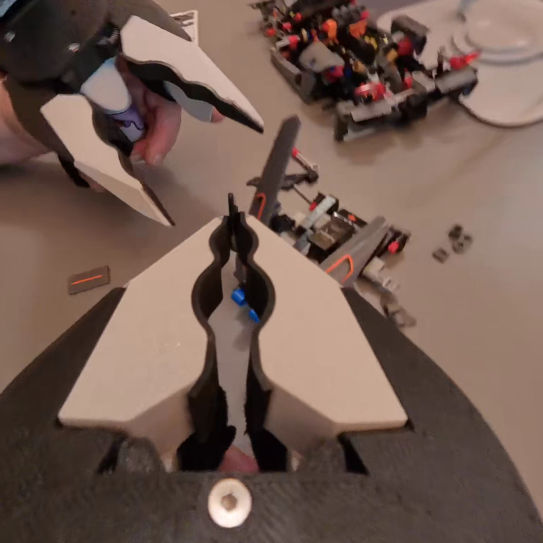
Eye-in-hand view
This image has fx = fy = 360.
Work out how far point <286, 536> is from the camera's viewpoint.

49 mm

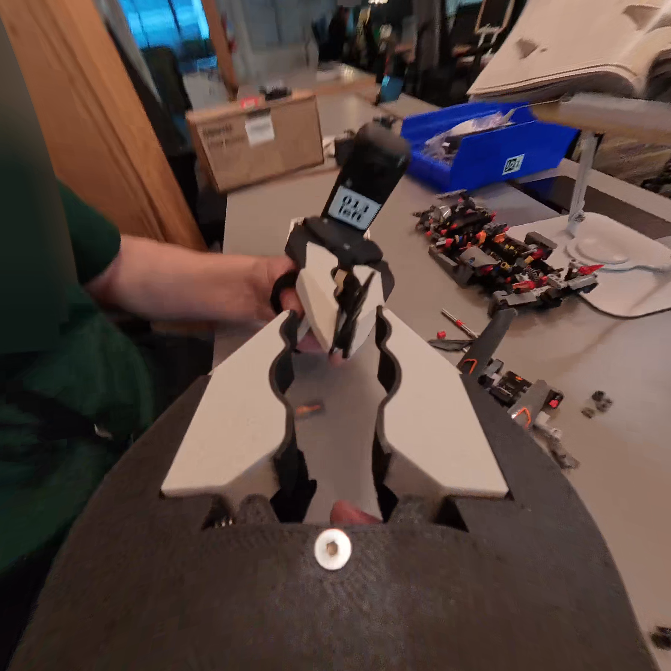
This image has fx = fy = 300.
Work out how far point <234, 69> is from the camera's viewpoint.

4050 mm

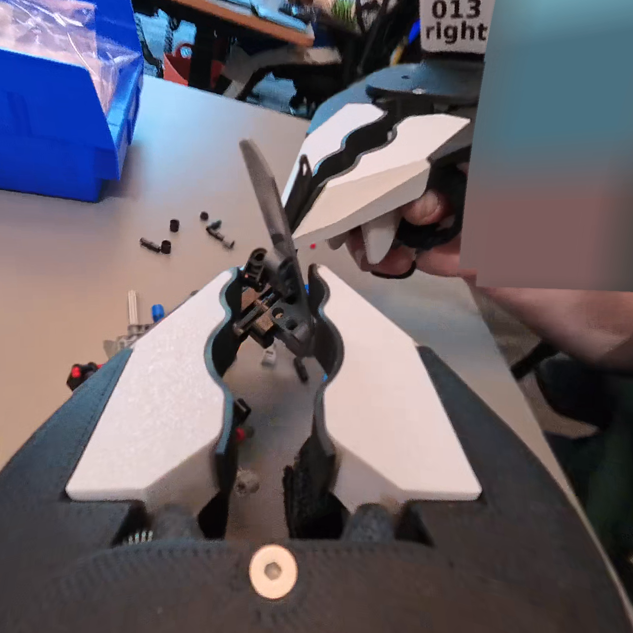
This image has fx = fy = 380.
Work out how far point <150, 392> is from the camera's viewpoint.

78 mm

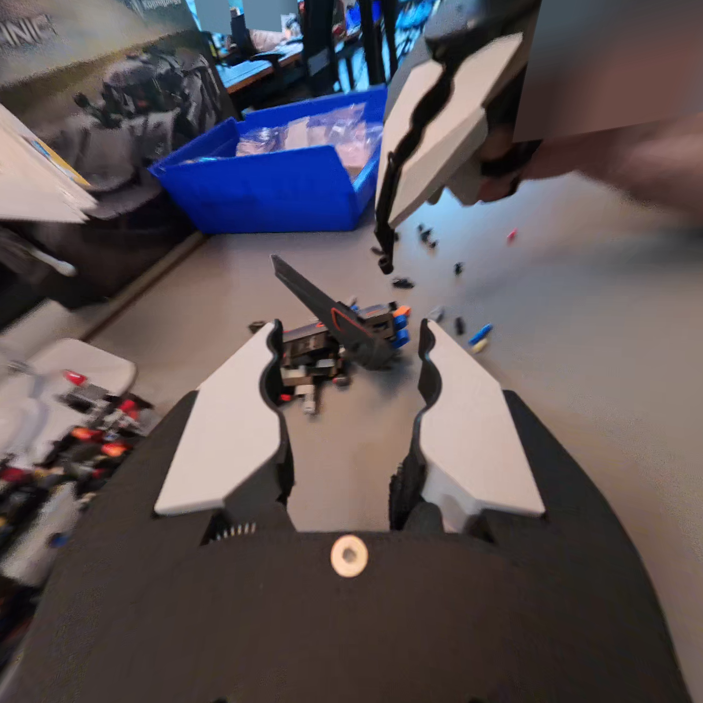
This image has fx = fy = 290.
Work out how far point <575, 377> is from the camera's viewpoint.

200 mm

